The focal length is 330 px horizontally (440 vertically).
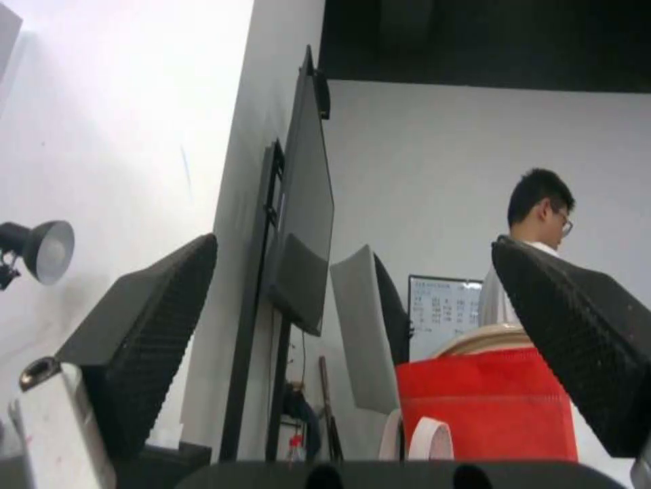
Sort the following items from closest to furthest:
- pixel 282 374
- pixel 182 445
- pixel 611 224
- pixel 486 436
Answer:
pixel 486 436
pixel 182 445
pixel 282 374
pixel 611 224

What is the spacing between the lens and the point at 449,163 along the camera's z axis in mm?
3040

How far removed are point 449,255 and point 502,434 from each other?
2.827 metres

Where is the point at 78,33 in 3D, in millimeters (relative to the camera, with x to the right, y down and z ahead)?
(-846, -542, 1127)

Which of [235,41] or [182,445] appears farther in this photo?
[235,41]

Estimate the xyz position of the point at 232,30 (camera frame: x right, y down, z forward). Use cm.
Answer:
(-29.5, -51.3, 105.7)

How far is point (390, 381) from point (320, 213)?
739mm

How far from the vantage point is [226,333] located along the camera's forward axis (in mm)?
1076

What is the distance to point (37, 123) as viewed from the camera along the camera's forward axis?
1079 mm

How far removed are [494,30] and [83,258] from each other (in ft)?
10.958

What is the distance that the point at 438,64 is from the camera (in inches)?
122.94

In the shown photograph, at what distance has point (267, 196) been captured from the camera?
3.469ft

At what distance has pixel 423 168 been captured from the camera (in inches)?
120.32

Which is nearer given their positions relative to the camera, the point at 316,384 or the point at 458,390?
the point at 458,390

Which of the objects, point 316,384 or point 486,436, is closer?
point 486,436

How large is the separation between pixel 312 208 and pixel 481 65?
103.27 inches

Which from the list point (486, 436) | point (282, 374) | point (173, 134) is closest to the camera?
point (486, 436)

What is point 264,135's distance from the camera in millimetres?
1274

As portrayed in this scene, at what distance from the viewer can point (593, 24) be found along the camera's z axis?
2.863 m

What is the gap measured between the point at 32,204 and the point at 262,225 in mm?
721

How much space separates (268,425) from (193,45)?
1.122 meters

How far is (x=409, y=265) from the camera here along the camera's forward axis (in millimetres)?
2908

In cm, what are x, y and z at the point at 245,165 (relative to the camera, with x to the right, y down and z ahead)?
(-27.0, -20.2, 112.9)
